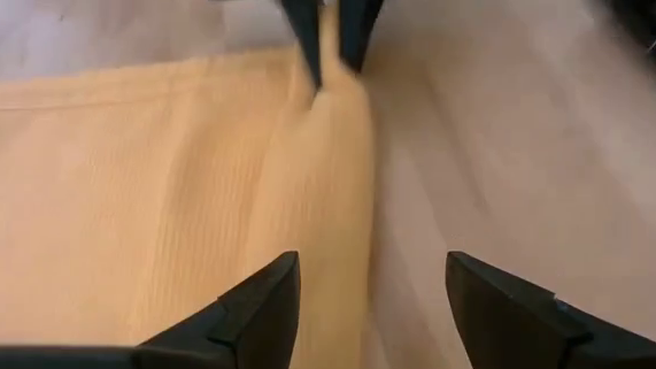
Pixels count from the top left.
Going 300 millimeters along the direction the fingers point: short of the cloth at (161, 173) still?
no

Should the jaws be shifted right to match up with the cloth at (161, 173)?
no

